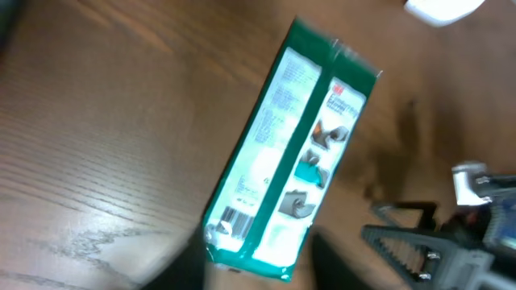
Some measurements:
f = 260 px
The longest side of the green package located at 280,169 is approximately 31 centimetres.
